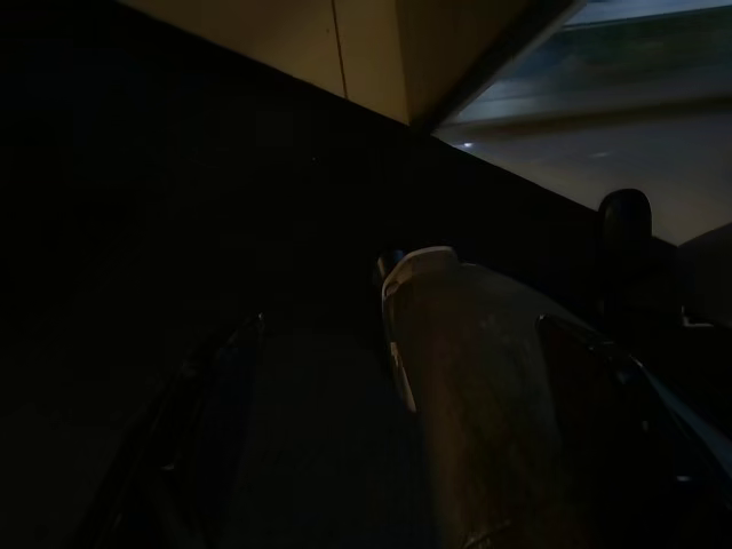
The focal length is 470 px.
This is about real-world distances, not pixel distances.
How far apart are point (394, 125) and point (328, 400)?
14.18 inches

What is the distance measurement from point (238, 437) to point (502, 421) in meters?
0.066

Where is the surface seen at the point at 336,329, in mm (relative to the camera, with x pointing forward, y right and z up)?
(589, -42, -74)

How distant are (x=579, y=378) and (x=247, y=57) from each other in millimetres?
616

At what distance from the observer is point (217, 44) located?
0.592 m

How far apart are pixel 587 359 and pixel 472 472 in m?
0.041

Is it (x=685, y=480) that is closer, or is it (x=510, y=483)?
(x=685, y=480)

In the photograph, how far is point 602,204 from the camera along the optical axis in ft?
2.091

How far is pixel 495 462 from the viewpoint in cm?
11.0

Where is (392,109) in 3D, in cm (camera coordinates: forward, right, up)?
(59.0, 2.9, 20.6)

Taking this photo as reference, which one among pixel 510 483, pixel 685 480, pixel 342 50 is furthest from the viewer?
pixel 342 50

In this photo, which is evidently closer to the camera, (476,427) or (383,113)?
(476,427)

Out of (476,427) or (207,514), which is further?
(476,427)

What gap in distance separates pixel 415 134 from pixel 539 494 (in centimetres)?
55.5

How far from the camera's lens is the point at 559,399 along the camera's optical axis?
0.099 meters

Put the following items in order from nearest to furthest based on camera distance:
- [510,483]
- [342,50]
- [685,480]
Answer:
[685,480] < [510,483] < [342,50]

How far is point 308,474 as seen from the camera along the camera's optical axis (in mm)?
558

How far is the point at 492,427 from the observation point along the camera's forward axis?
0.387 ft

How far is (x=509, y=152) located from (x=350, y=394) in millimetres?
378

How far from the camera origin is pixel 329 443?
56.5cm

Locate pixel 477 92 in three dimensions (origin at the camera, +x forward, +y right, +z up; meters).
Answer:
(0.359, 0.083, 0.139)

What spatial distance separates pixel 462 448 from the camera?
4.59 inches

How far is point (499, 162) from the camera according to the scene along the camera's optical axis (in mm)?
621
